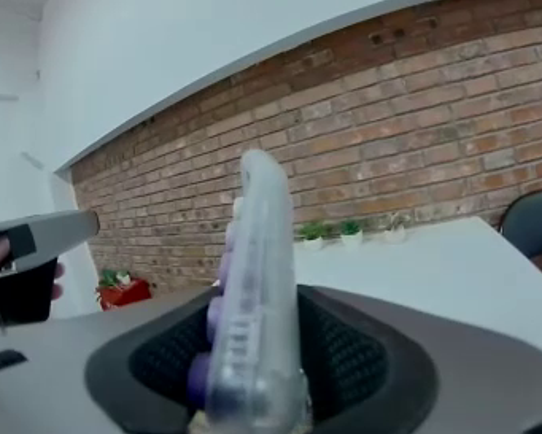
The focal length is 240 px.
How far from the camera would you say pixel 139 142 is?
113.2 cm

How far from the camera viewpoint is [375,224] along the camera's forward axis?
0.769 m

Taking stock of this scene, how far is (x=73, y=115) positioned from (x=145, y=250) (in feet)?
3.168

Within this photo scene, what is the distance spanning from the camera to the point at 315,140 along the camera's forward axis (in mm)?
768

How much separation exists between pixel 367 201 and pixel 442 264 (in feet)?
1.061

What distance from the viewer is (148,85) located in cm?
82.2

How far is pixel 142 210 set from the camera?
1.258 metres

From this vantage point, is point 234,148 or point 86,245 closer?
point 234,148

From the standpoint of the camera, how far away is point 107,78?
0.927 m

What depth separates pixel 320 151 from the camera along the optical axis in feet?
2.536

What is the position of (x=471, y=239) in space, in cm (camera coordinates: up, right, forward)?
(-7.8, 52.0, 53.4)

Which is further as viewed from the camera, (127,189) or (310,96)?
(127,189)

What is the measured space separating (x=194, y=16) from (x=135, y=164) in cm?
83.6

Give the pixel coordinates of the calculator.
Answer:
(259, 275)

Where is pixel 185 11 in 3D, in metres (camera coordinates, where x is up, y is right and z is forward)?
(0.750, -0.324, 0.658)

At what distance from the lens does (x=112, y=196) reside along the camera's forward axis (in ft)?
4.502

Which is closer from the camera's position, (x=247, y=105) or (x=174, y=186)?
(x=247, y=105)

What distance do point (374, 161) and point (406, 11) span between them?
49.4 cm
